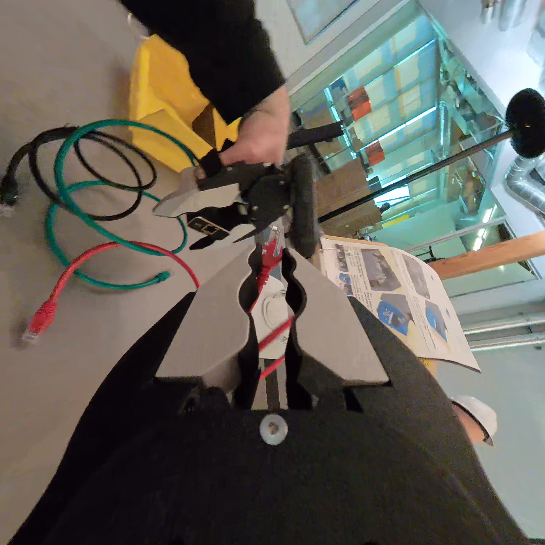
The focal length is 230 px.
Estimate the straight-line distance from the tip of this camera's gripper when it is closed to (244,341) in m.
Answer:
0.088

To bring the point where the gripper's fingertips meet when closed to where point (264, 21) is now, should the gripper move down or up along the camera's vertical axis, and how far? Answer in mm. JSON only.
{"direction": "up", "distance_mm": 4159}

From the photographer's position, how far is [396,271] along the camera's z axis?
1.835ft

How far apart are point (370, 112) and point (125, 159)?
6.037 meters

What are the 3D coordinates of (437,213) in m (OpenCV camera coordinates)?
(3.358, -1.193, 4.652)

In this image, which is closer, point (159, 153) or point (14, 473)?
point (14, 473)

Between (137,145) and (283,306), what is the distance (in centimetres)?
48.8

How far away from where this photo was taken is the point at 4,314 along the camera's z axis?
21.8 cm

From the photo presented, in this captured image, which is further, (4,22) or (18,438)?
(4,22)

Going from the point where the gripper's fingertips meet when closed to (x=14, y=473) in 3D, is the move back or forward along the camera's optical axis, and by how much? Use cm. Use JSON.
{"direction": "forward", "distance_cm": 4.3}

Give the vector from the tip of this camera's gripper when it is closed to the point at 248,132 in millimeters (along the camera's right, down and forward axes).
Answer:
(-27, -139, 99)

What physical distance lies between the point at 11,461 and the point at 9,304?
0.453 feet

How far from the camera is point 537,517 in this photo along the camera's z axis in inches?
108.07

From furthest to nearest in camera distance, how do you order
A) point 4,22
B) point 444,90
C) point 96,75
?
point 444,90 → point 96,75 → point 4,22

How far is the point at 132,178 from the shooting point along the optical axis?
15.00 inches

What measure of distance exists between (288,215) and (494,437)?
14.468 ft

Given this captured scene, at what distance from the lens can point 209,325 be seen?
0.080 m

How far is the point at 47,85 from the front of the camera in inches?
12.34

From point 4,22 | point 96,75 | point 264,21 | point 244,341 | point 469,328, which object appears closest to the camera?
point 244,341

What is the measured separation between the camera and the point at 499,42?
8.698 feet

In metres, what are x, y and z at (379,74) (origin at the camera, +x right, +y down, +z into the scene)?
(2.106, -3.895, 4.505)

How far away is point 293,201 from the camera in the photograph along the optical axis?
24.1 centimetres

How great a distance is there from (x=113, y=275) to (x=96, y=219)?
77mm

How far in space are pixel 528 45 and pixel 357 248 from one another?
13.030 feet

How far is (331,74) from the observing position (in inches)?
170.00

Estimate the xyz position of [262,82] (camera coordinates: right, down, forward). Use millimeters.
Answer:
(-11, -204, 245)

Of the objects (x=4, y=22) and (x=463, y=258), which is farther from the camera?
(x=463, y=258)
